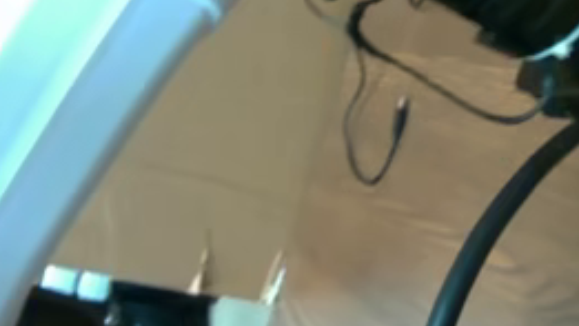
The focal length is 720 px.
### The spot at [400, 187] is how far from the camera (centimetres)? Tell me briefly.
78.2 cm or so.

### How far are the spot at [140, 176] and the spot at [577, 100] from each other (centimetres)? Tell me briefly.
The distance is about 69.0 cm.

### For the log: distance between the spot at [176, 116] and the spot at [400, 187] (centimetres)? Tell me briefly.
My estimate is 30.7 cm.

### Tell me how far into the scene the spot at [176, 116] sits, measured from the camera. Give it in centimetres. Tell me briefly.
Its depth is about 92.8 cm.

